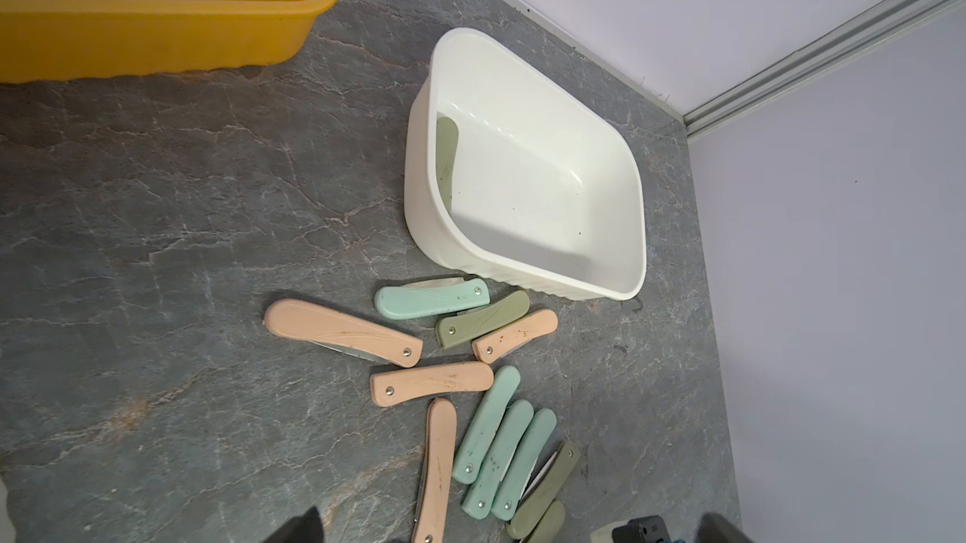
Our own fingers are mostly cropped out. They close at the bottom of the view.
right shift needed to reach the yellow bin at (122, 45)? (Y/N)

N.

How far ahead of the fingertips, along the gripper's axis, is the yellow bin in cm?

14.8

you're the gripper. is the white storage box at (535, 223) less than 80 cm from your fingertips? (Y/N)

Y.

